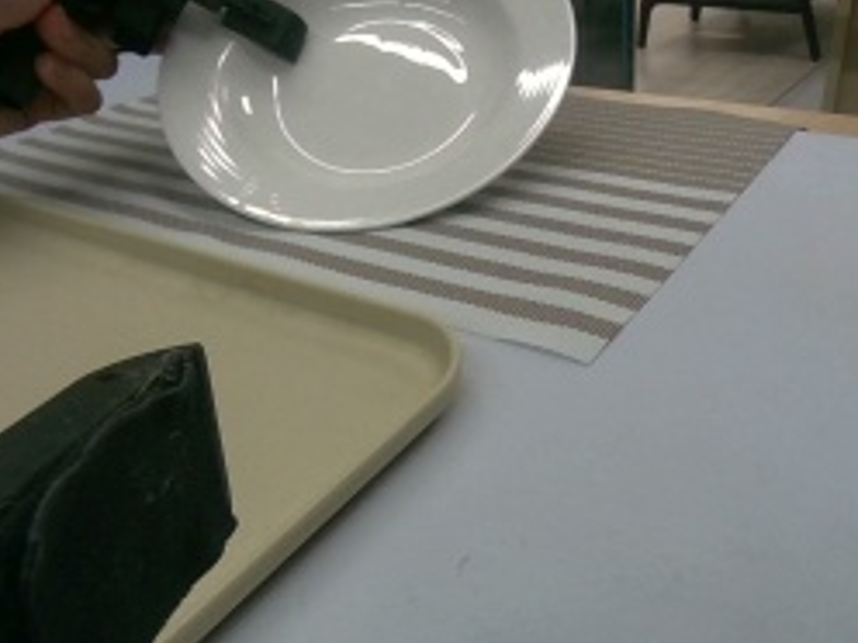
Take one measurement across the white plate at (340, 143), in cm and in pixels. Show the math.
Real size ≈ 20.0 cm
Opposite edges: (160, 100), (558, 100)
Apparent size = 558 - 160 = 398 px
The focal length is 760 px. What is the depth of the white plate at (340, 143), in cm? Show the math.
Depth = focal length · real size / apparent size = 760 · 20.0 / 398 = 38.2 cm
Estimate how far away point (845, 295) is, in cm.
27.4
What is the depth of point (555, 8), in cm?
38.0
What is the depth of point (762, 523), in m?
0.19
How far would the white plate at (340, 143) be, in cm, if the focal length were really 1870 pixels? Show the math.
Depth = focal length · real size / apparent size = 1870 · 20.0 / 398 = 94.0 cm
